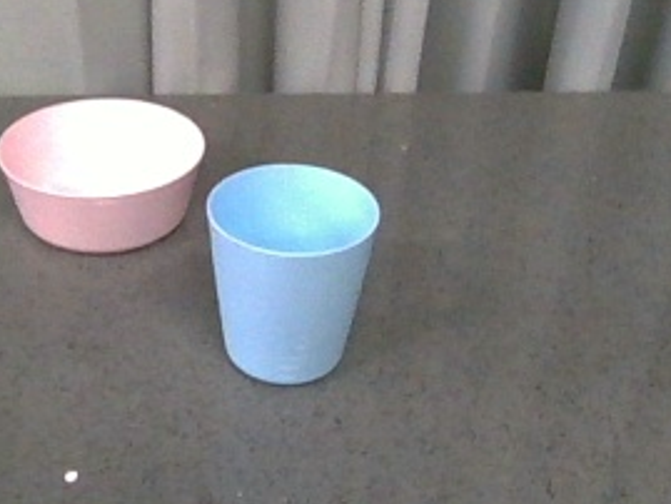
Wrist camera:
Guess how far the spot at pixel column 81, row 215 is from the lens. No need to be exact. The spot at pixel column 81, row 215 has a depth from the camera of 530 millimeters.
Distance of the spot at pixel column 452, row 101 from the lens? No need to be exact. Looking through the camera, the spot at pixel column 452, row 101 is about 763 millimeters away.
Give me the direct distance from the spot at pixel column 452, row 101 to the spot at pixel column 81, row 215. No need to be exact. The segment joining the spot at pixel column 452, row 101 and the spot at pixel column 81, row 215 has a length of 336 millimeters.
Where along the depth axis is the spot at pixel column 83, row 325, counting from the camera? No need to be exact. From the lens, the spot at pixel column 83, row 325 is about 494 millimeters away.
